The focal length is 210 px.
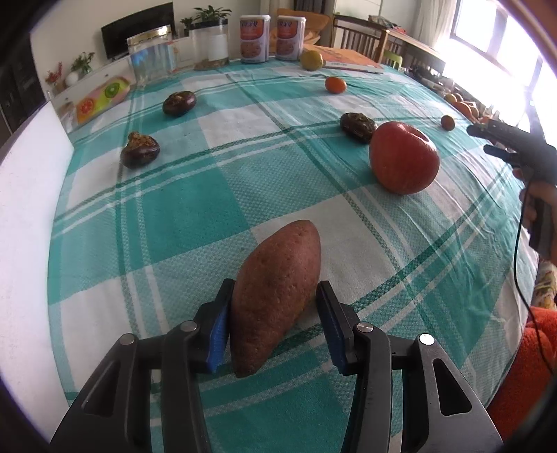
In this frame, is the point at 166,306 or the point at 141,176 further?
the point at 141,176

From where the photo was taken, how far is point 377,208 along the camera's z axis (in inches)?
6.44

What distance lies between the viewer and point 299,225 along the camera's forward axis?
0.377 ft

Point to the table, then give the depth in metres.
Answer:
(181, 216), 0.150 metres

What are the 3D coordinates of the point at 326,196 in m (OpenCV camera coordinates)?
(0.040, -0.027, 0.166)

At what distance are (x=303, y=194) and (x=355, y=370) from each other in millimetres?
131

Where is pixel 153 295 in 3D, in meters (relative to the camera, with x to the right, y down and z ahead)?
(-0.079, 0.041, 0.118)

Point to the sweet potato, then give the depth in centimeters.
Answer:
(277,296), 9.4 centimeters

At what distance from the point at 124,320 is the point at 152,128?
0.738 ft

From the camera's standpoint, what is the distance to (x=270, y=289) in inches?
3.73

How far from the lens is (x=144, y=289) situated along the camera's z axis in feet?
0.39

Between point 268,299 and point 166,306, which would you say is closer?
point 268,299

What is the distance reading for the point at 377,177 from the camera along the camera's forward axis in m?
0.17

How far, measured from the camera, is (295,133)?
0.687ft

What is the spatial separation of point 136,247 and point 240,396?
122 millimetres

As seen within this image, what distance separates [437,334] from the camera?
10.9 cm

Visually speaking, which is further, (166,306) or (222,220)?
(222,220)

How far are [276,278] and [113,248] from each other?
13.1cm

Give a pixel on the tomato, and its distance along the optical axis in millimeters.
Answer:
(404, 158), 139 millimeters

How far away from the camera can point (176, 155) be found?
186 mm
